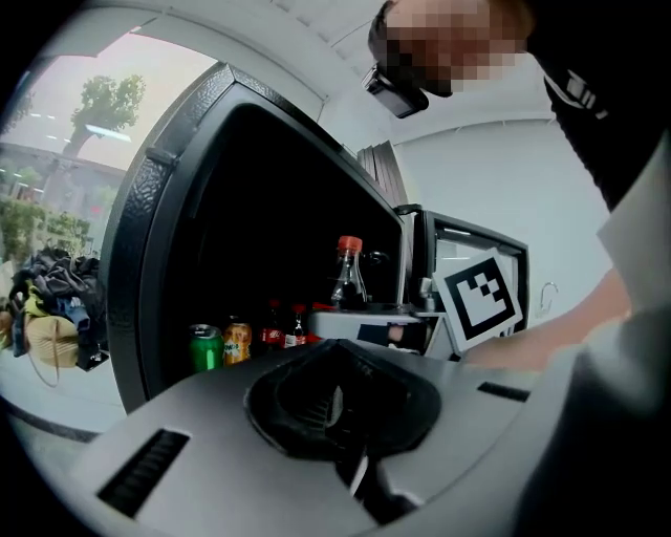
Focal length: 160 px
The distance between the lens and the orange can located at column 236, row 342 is 243 millimetres.
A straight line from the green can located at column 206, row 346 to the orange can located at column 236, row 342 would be 80 millimetres long.
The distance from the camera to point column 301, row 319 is 321 millimetres.
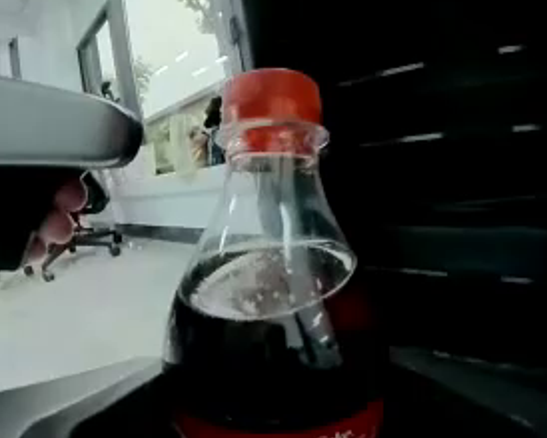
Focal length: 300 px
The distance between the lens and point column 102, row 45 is 2186 millimetres.
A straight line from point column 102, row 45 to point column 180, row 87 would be 1231 millimetres long.
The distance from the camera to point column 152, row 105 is 1951 millimetres.
